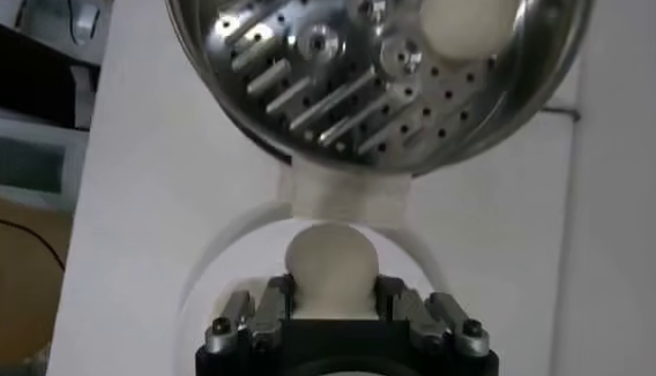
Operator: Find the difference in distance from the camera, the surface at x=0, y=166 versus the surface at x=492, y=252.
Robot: approximately 461 mm
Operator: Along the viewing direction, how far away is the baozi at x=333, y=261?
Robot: approximately 228 mm
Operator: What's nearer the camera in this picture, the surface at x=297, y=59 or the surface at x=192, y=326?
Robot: the surface at x=297, y=59
